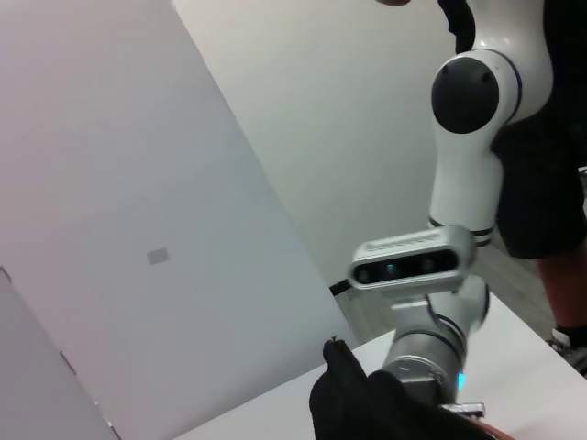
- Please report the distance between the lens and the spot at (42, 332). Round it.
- 84cm
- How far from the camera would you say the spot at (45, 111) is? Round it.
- 80cm
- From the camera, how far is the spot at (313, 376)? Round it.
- 84cm
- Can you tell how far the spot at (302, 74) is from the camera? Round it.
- 237cm
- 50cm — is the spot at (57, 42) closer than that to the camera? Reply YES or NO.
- NO
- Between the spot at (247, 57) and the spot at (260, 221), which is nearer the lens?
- the spot at (260, 221)
